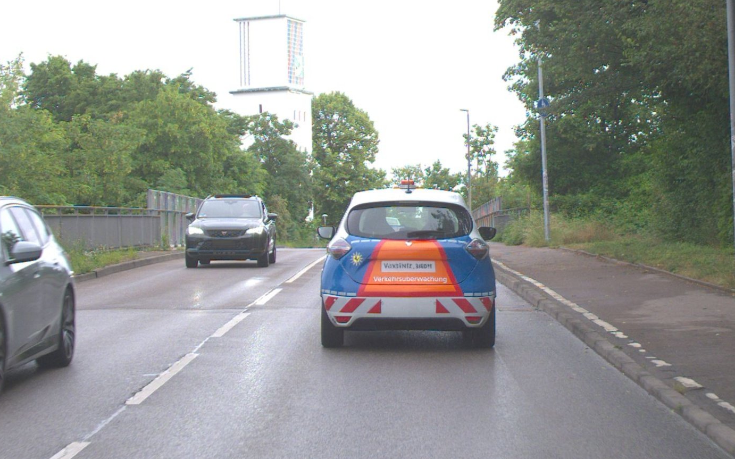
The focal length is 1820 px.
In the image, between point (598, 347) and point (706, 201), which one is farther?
point (706, 201)

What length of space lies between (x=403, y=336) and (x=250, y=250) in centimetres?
2402

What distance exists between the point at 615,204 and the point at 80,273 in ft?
158

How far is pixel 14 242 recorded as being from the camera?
51.2ft

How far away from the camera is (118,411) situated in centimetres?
1250

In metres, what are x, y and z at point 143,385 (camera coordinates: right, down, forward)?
(-1.75, 1.21, 14.33)

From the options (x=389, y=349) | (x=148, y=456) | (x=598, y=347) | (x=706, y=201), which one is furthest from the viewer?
(x=706, y=201)

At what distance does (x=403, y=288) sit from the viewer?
659 inches

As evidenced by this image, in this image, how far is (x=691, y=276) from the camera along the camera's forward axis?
2810cm

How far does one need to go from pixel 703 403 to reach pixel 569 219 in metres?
44.2

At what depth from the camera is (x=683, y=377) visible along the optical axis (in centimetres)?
1433

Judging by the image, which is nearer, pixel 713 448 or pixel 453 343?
pixel 713 448

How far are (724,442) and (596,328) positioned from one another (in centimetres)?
783

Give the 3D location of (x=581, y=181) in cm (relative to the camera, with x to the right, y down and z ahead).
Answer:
(757, -170, 6447)

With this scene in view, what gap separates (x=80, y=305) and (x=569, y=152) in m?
49.6

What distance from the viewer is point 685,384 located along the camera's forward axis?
13.9m

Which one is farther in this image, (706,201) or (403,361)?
(706,201)

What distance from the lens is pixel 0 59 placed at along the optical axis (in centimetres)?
7849

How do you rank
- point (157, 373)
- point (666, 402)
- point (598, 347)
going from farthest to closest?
point (598, 347) → point (157, 373) → point (666, 402)

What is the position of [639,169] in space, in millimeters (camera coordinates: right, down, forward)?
(9621, -2097, 64225)

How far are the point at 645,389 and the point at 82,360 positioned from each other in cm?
538

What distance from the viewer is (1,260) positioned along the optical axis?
46.7ft

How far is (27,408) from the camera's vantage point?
13.0 metres
